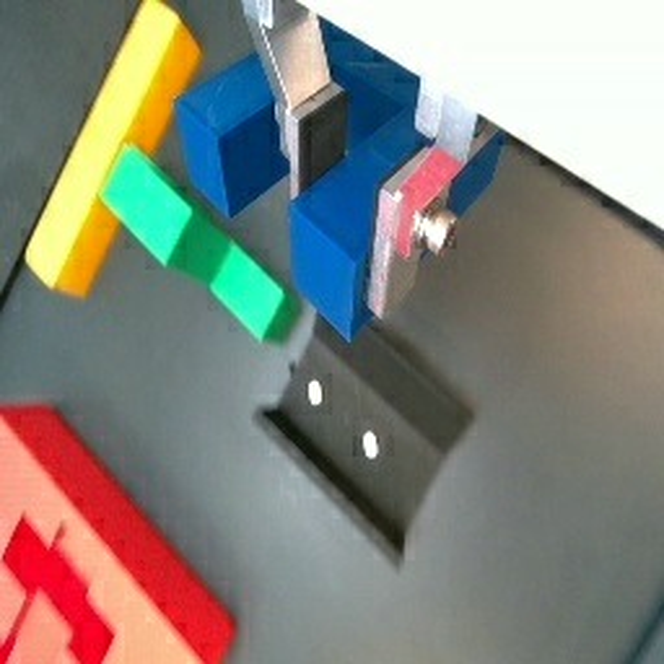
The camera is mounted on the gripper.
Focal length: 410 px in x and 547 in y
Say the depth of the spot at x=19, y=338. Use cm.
38.4 centimeters

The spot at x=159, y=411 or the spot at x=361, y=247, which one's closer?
the spot at x=361, y=247

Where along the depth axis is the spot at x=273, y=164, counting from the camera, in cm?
19.5 centimeters

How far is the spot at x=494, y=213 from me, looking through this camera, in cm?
30.0 centimeters

